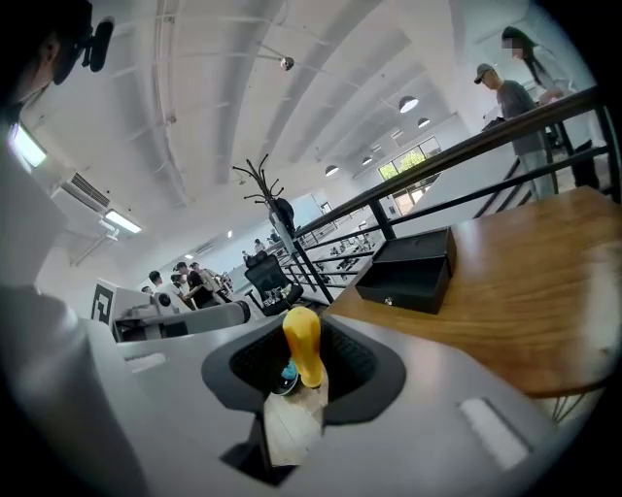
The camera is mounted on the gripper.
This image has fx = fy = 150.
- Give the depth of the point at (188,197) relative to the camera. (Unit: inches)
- Roughly 130.1 inches.
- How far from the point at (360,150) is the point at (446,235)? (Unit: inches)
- About 272.9 inches.
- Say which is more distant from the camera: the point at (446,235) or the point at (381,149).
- The point at (381,149), it's more distant.
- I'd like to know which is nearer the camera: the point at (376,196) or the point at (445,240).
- Closer: the point at (445,240)
